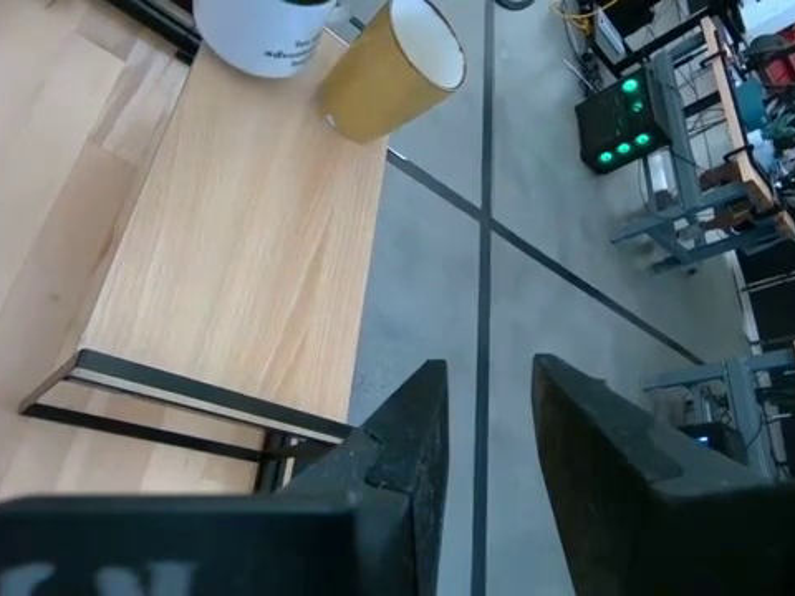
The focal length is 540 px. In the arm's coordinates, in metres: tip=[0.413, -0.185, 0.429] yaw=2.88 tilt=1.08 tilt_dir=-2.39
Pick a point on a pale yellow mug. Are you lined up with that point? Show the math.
Pale yellow mug: at (395, 67)
Where the gripper would land, going straight down: (12, 522)
Gap right in the image ≈ 0.115 m
Gap up in the image ≈ 0.344 m
Image right, in the arm's axes = (cos(yaw), sin(yaw)) = (cos(2.88), sin(2.88)) = (-0.966, 0.259)
Image up, in the arm's axes = (-sin(yaw), cos(yaw)) = (-0.259, -0.966)
Move = gap right × image right + gap up × image up = 0.115 × (-0.966, 0.259) + 0.344 × (-0.259, -0.966) = (-0.200, -0.303) m
Goal = tip + move = (0.413, -0.185) + (-0.200, -0.303) = (0.213, -0.488) m
Distance to move = √((-0.200)² + (-0.303)²) = 0.363 m
Lined up (within 0.02 m)? 0.363 ≥ 0.02, so no
